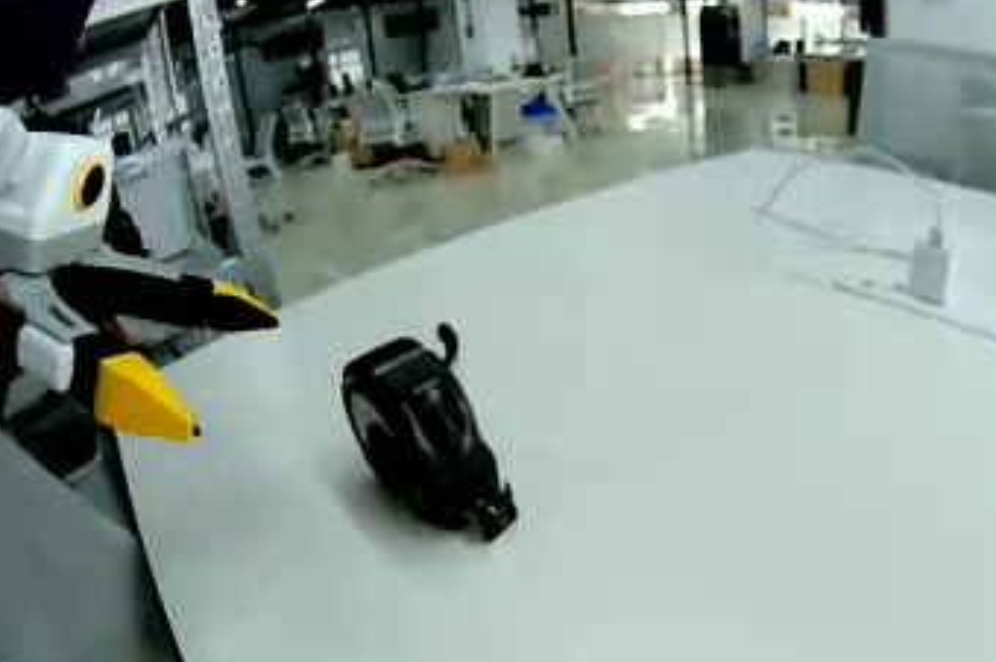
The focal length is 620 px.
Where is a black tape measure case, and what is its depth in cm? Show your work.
Position in the image: (402, 399)
Opposite edges: (390, 344), (455, 529)
Apparent span = sqrt((455 - 390)^2 + (529 - 344)^2) = 196 px
Physical span: about 10.3 cm
Depth = focal length * physical span / apparent span = 620 * 10.3 / 196 = 32.6 cm
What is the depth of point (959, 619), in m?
0.227
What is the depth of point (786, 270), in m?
0.566
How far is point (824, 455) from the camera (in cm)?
33.7
